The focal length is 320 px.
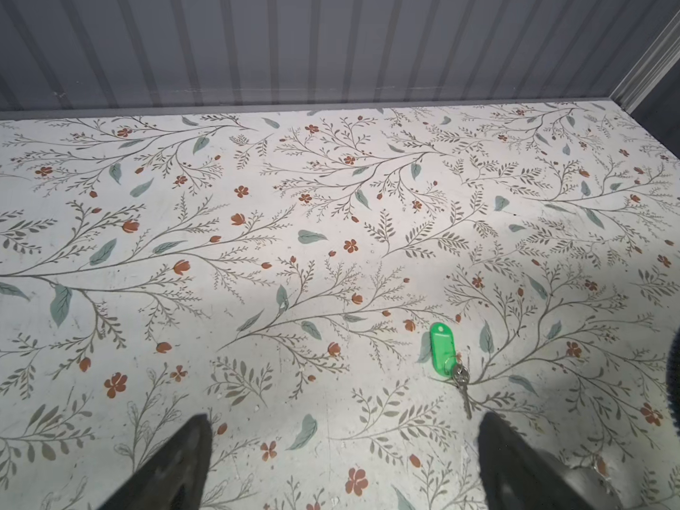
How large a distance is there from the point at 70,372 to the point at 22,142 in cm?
29.1

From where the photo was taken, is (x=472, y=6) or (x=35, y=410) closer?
(x=35, y=410)

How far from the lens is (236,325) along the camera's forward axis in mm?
291

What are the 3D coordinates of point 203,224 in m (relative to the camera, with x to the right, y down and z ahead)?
(-0.147, -0.031, 0.345)

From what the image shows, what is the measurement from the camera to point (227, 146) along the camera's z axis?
413mm

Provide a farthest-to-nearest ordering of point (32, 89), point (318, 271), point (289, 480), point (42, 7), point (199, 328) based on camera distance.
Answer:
point (32, 89) → point (42, 7) → point (318, 271) → point (199, 328) → point (289, 480)

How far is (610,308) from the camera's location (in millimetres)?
352

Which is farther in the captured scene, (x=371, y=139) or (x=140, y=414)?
(x=371, y=139)

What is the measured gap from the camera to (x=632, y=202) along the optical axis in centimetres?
45.5

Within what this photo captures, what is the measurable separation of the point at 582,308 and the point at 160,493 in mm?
410

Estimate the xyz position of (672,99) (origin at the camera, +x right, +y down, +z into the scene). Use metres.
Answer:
(0.627, -0.275, 0.594)

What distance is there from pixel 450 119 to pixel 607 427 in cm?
41.9

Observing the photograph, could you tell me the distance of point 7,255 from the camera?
0.300m

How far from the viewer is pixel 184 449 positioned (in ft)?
0.264

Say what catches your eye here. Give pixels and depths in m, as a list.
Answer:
- table (83, 309): 0.282 m
- green key (442, 351): 0.299 m

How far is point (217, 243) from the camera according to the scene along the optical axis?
13.17 inches

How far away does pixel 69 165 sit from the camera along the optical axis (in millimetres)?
366

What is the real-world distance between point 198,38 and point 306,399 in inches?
17.01
